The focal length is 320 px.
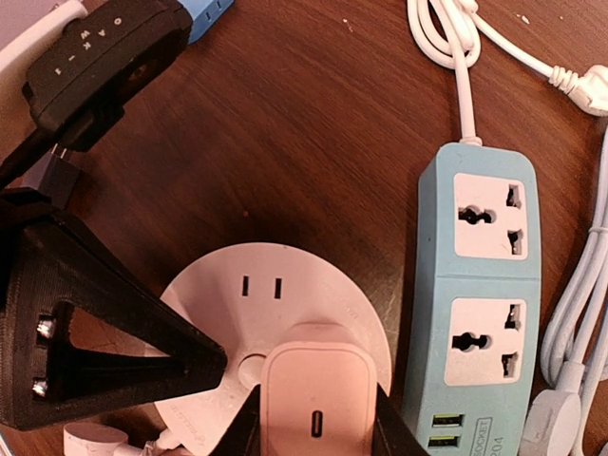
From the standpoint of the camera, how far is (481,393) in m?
0.101

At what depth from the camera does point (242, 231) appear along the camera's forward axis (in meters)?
0.156

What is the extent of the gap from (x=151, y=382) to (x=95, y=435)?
9.2 cm

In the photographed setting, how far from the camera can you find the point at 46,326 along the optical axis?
64mm

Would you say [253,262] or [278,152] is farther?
[278,152]

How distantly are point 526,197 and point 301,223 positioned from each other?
104 millimetres

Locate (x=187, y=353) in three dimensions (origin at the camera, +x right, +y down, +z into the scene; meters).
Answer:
(-0.040, 0.042, 0.096)

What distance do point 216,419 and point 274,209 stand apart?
0.326 ft

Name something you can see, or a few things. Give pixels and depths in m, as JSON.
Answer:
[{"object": "plug", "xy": [318, 393], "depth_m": 0.069}, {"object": "teal power strip", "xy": [480, 295], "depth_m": 0.109}, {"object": "black adapter", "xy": [105, 48], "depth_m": 0.063}]

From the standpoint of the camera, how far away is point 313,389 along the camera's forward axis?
0.069 metres

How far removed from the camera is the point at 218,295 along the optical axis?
120mm

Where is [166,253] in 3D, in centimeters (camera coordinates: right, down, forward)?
(-7.4, 1.4, 15.7)

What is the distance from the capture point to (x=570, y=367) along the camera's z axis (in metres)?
0.103

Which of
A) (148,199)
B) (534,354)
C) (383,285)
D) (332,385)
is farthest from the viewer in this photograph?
(148,199)

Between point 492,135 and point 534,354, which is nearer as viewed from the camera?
point 534,354

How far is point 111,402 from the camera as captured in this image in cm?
8.0

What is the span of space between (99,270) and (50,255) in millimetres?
17

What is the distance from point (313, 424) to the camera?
0.068 metres
